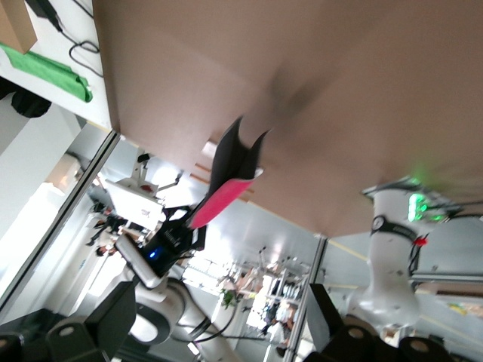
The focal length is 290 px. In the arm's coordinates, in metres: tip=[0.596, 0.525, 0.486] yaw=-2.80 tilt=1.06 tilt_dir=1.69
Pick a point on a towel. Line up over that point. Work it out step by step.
Towel: pixel (227, 185)
Spot straight below the gripper: above the image
Gap right in the image ≈ -0.089 m
Gap up in the image ≈ -0.317 m
Image right, in the arm's axes = (cos(yaw), sin(yaw)) = (cos(-2.80), sin(-2.80)) = (-0.942, -0.335)
Image up, in the arm's axes = (-sin(yaw), cos(yaw)) = (0.335, -0.942)
Move = gap right × image right + gap up × image up = -0.089 × (-0.942, -0.335) + (-0.317) × (0.335, -0.942) = (-0.022, 0.328) m
New position = tip + move = (0.596, 0.525) + (-0.022, 0.328) = (0.574, 0.853) m
Length of the move = √((-0.022)² + 0.328²) = 0.329 m
Lined up already (within 0.02 m)? 0.329 ≥ 0.02, so no
